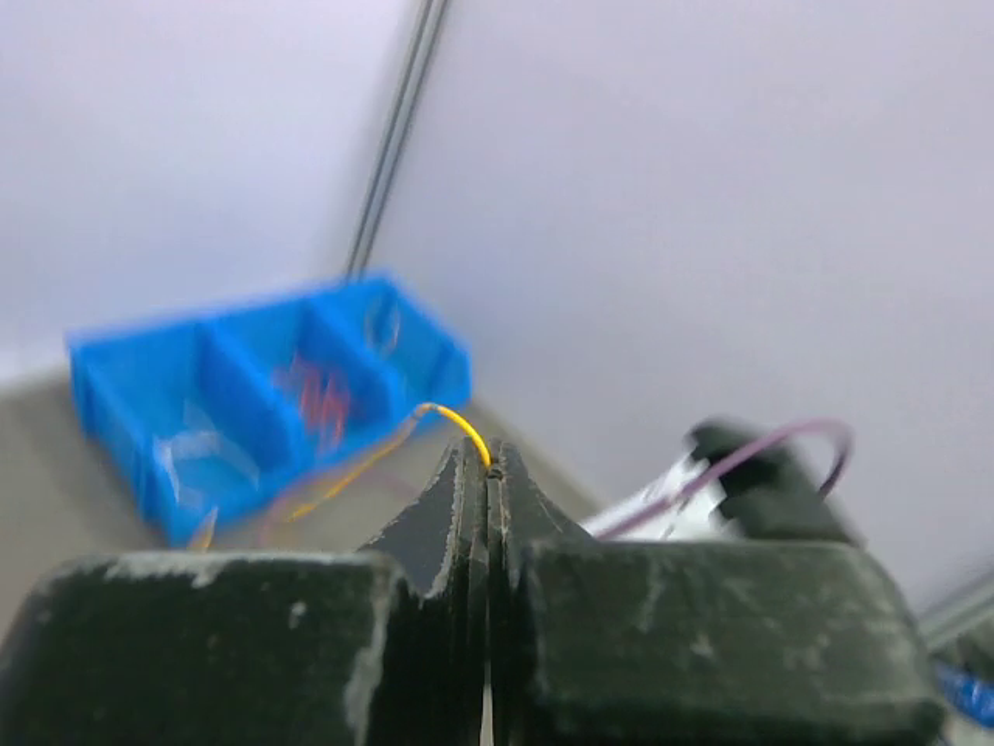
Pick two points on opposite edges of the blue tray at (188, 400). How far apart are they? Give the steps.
Real size ≈ 45.4 cm
Edge pixels: (107, 452), (415, 307)
Size in pixels = √((415 - 107)² + (452 - 307)²) = 340 px
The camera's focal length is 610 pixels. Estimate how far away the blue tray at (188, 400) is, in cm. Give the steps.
Distance = focal length × real size / size in pixels = 610 × 45.4 / 340 = 81.5 cm
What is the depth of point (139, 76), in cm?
63.2
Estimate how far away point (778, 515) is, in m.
0.379
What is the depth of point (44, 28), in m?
0.547
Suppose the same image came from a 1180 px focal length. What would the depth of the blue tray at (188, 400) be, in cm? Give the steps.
Distance = focal length × real size / size in pixels = 1180 × 45.4 / 340 = 157.6 cm
